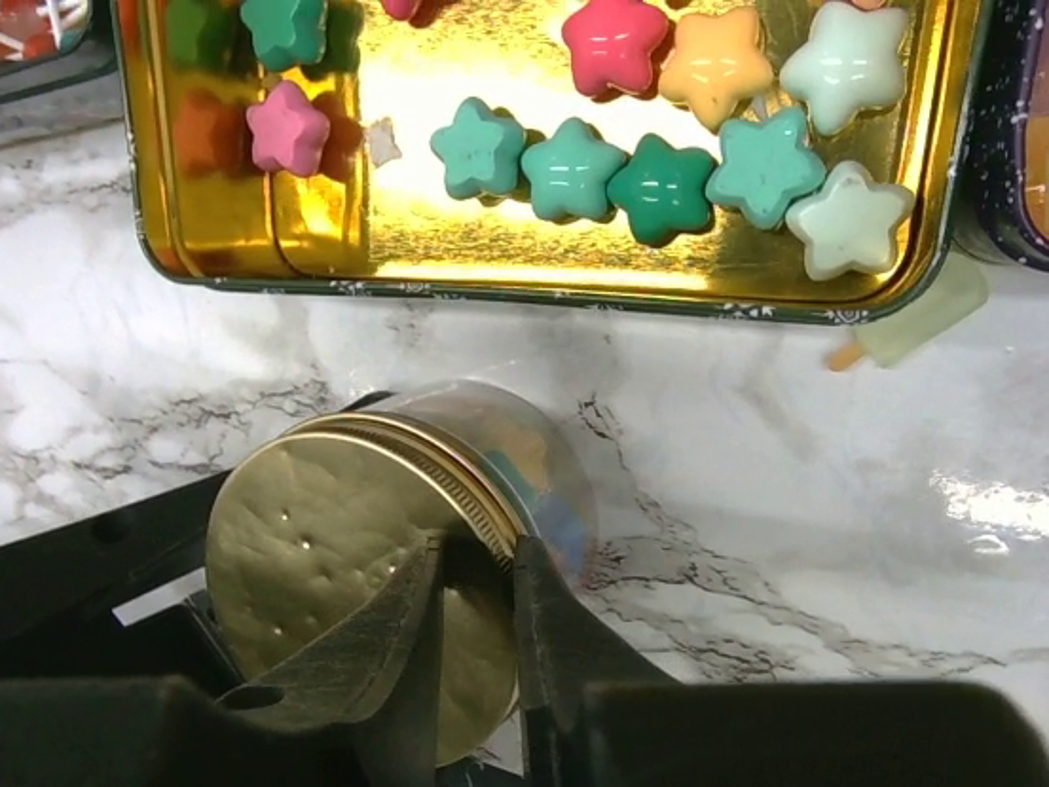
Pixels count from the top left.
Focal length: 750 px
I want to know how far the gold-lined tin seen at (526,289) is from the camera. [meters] 0.144 m.
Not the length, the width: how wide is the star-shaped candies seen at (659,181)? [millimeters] 23 mm.
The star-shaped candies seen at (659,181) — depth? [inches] 6.4 in.
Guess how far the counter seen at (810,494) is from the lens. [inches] 7.3 in.
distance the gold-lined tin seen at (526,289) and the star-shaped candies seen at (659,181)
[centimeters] 4.6 cm.
